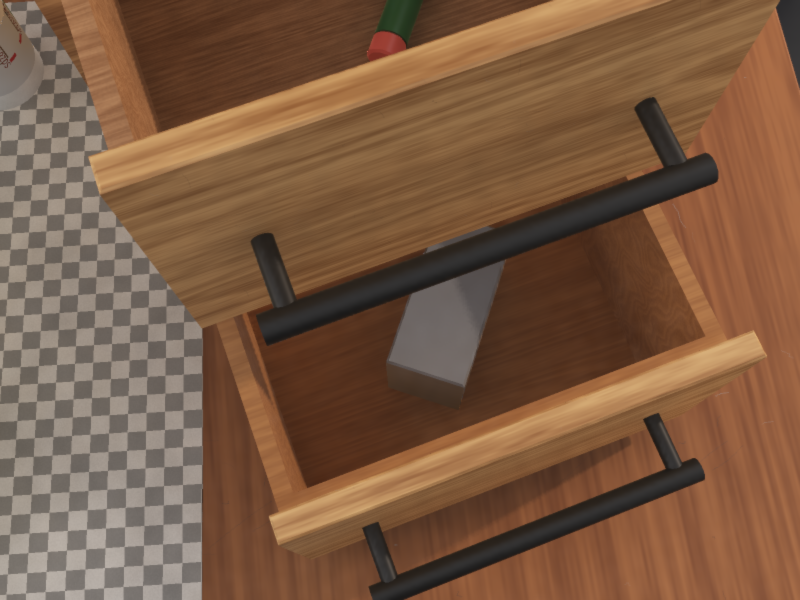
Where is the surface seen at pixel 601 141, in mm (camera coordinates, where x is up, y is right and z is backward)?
(58, 73, -344)

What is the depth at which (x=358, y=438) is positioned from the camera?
50.2cm

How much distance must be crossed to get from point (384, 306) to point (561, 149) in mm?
207

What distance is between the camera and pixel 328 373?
51.3cm

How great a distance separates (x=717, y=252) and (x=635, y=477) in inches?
5.60

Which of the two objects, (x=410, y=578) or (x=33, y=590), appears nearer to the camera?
(x=410, y=578)

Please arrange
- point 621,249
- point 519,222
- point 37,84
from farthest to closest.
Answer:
point 37,84 > point 621,249 > point 519,222

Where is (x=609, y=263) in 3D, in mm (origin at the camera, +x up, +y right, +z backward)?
(19, 111, -499)

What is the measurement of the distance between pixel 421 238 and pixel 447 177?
50mm

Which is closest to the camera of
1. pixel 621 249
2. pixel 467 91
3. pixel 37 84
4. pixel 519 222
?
pixel 467 91

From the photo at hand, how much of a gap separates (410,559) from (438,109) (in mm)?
297

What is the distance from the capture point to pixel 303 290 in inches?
14.70

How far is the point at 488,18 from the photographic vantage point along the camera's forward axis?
41.1cm

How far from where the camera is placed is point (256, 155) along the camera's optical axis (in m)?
0.26

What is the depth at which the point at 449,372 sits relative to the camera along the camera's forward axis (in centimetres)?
45.4

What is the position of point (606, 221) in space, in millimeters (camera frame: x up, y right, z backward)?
(26, 69, -313)

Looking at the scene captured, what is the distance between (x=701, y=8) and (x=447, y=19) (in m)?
0.15

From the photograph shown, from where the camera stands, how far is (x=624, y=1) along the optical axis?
26.4 centimetres

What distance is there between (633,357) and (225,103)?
0.848 feet

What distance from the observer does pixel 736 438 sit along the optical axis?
0.52 meters

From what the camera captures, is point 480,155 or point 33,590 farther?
point 33,590

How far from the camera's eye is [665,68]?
12.05 inches

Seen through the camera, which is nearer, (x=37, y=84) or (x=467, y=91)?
(x=467, y=91)
